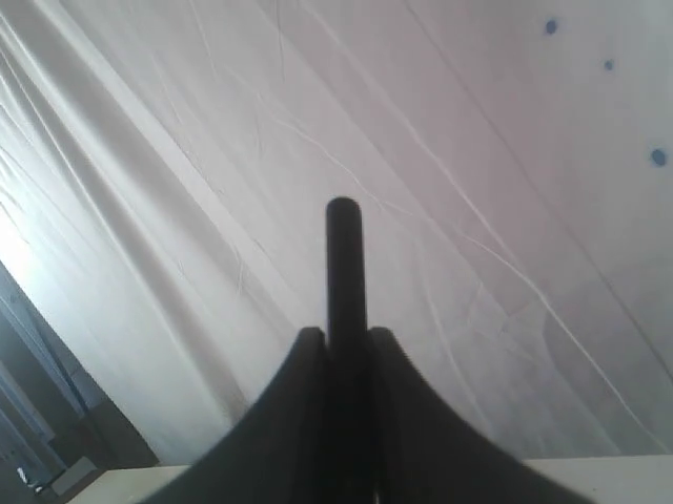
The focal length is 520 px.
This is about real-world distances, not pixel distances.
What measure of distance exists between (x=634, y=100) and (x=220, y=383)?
0.93 m

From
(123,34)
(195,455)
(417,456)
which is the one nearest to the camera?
(417,456)

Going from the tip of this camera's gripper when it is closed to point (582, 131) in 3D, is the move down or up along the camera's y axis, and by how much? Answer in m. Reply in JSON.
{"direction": "up", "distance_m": 0.098}

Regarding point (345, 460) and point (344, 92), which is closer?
point (345, 460)

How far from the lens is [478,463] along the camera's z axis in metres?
0.07

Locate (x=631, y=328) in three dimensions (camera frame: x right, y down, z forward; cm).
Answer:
(21.9, 7.3, 38.7)

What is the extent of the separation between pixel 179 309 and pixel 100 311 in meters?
0.55

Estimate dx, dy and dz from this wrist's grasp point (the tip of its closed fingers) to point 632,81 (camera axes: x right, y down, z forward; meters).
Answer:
(0.175, -0.122, 0.190)

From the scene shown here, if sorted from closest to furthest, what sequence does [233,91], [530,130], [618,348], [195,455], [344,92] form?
[530,130], [618,348], [344,92], [233,91], [195,455]

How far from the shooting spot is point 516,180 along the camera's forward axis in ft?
1.29

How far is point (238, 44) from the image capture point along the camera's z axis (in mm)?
521

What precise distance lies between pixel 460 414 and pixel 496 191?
0.28 metres

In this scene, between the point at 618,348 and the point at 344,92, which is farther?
the point at 344,92

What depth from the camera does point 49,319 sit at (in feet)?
6.51

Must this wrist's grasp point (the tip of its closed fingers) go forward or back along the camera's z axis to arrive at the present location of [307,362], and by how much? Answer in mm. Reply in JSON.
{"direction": "back", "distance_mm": 22}

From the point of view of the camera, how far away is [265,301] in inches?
29.58

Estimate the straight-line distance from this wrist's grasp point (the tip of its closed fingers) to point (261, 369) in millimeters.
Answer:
794

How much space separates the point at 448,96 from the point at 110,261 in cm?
97.1

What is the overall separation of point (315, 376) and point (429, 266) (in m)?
0.41

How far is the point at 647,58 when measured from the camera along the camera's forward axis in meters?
0.30

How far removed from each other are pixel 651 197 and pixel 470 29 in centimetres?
16.3

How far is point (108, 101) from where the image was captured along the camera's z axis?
77.1 centimetres

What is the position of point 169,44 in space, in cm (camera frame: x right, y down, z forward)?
(-18.9, -21.3, 59.9)

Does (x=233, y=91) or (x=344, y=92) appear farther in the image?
(x=233, y=91)

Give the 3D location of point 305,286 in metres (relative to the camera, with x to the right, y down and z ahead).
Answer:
(-0.037, 0.072, 0.657)

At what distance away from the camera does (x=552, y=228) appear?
1.283 feet

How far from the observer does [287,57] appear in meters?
0.48
